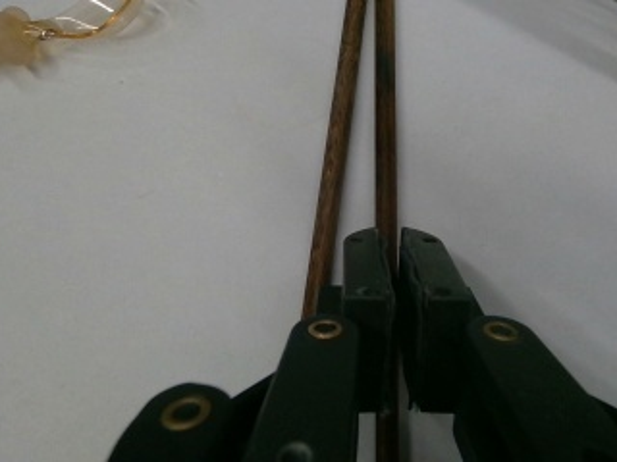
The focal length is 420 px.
point (367, 366) depth from viewpoint:
2.9 inches.
point (357, 156) depth from viewpoint:
5.0 inches.
point (267, 337) depth from viewpoint:
4.3 inches.
point (211, 89) depth from viewpoint:
5.7 inches.
point (240, 110) depth from viewpoint:
5.5 inches.
point (134, 76) depth from viewpoint:
6.0 inches.
distance point (367, 366) to point (4, 176):
5.3 inches.
point (4, 176) depth:
5.6 inches.
